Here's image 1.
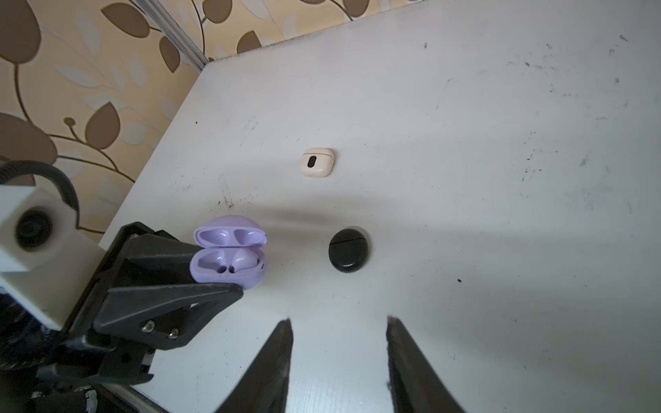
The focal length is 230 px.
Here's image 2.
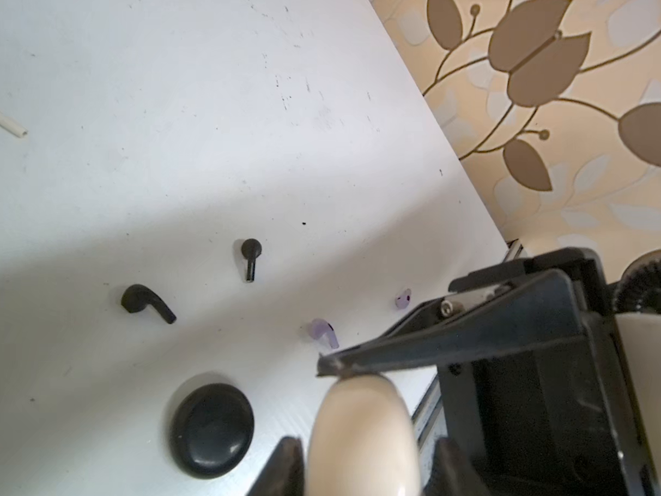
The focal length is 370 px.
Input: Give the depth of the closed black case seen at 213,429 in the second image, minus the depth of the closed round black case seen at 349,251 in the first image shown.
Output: -5.8 cm
